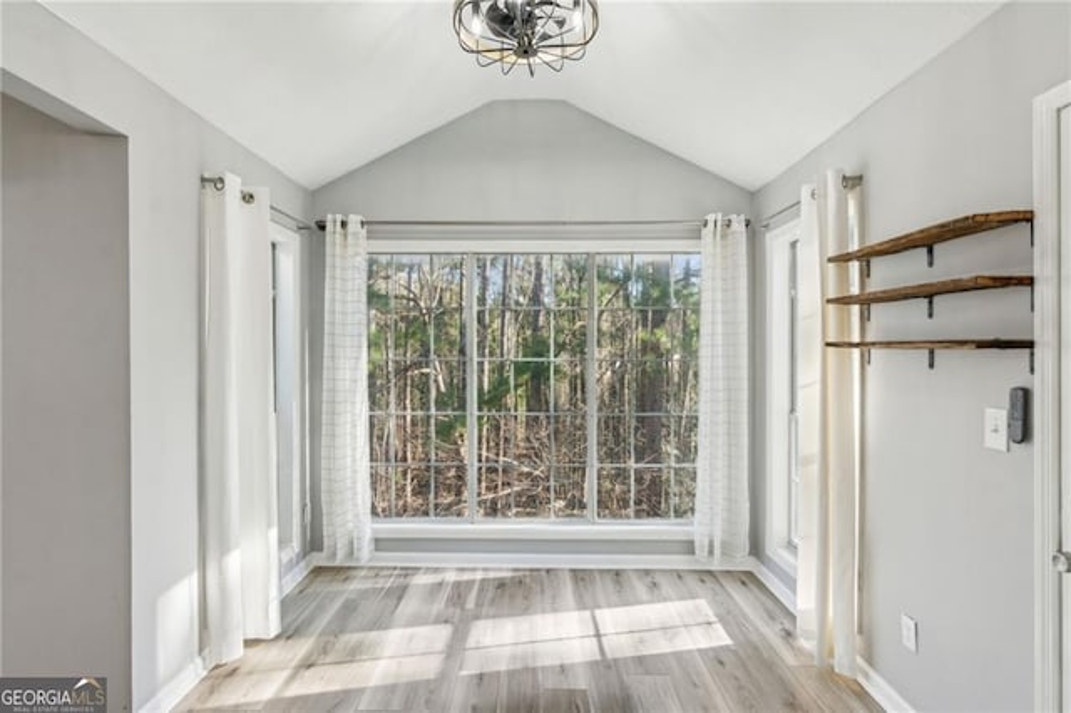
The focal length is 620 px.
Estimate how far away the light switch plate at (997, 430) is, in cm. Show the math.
Endpoints: (997, 408), (997, 450)
Actual size ≈ 12.5 cm
Apparent size = 450 − 408 = 42 px
Depth = focal length × actual size ÷ apparent size = 620 × 12.5 ÷ 42 = 184.5 cm
